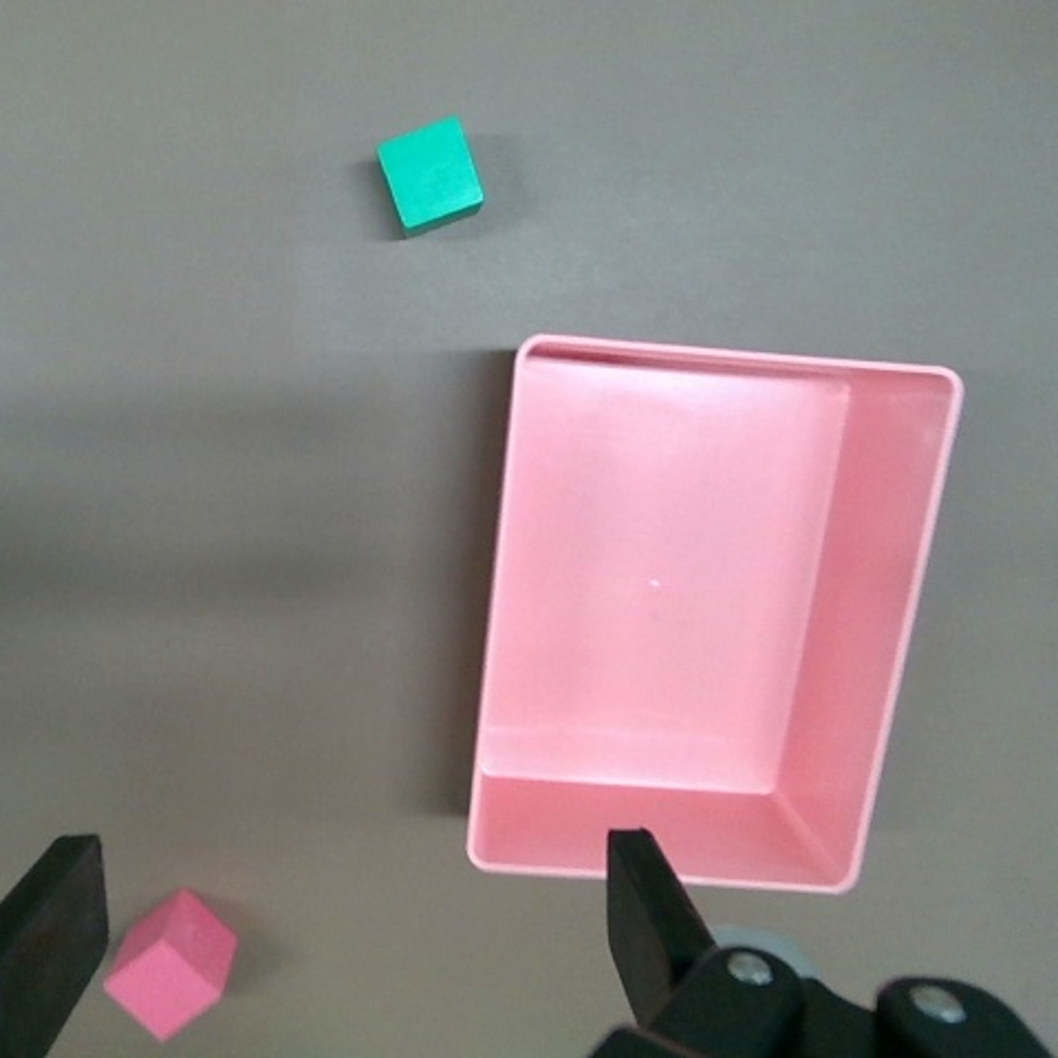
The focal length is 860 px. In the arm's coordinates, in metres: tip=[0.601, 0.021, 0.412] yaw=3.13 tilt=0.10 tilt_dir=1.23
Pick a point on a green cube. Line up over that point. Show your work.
Green cube: pixel (430, 170)
Going straight down, the gripper lands at: (410, 490)
Error right in the picture: about 0.016 m
Error up in the picture: about 0.190 m
Picture right, in the arm's axes = (cos(yaw), sin(yaw)) = (cos(3.13), sin(3.13)) = (-1.000, 0.012)
Picture up, in the arm's axes = (-sin(yaw), cos(yaw)) = (-0.012, -1.000)
Move = error right * picture right + error up * picture up = 0.016 * (-1.000, 0.012) + 0.190 * (-0.012, -1.000) = (-0.018, -0.190) m
Target = tip + move = (0.601, 0.021) + (-0.018, -0.190) = (0.583, -0.169) m
Distance to move = sqrt((-0.018)^2 + (-0.190)^2) = 0.191 m
Lined up already (within 0.02 m)? 0.191 >= 0.02, so no
